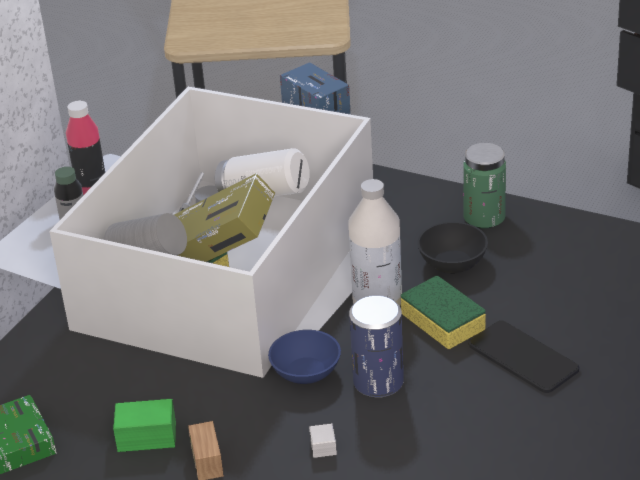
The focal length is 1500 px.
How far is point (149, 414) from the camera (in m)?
1.875
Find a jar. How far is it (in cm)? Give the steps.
Location: (484, 185)
Endpoints: (484, 143), (484, 227)
Size in pixels = 227 - 143 = 84 px
Real size ≈ 12.5 cm
Distance from the camera = focal length × real size / size in pixels = 1500 × 12.5 / 84 = 223.2 cm
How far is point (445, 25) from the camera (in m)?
4.495
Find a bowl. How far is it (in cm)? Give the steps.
Location: (304, 356)
Endpoints: (268, 357), (339, 357)
Size in pixels = 339 - 268 = 71 px
Real size ≈ 9.4 cm
Distance from the camera = focal length × real size / size in pixels = 1500 × 9.4 / 71 = 198.6 cm
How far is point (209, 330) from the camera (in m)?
1.973
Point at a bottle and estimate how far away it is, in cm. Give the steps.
Location: (375, 246)
Endpoints: (349, 243), (399, 241)
Size in pixels = √((399 - 349)² + (243 - 241)²) = 50 px
Real size ≈ 6.8 cm
Distance from the camera = focal length × real size / size in pixels = 1500 × 6.8 / 50 = 204.0 cm
